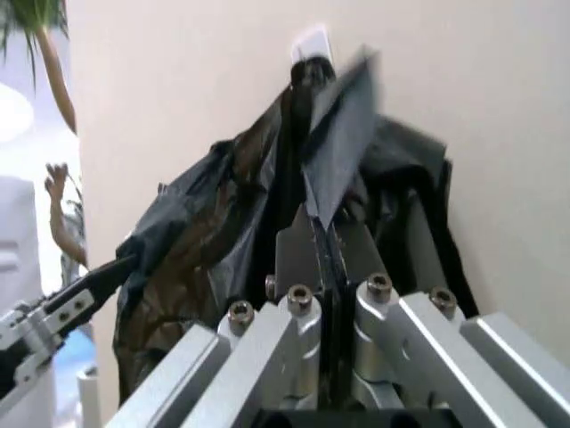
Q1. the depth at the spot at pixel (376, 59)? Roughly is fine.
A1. Roughly 0.33 m.

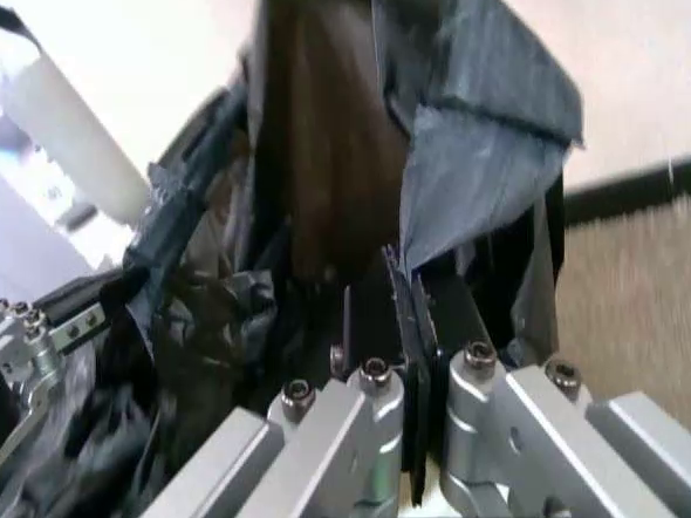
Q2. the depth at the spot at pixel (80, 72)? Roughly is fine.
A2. Roughly 0.58 m.

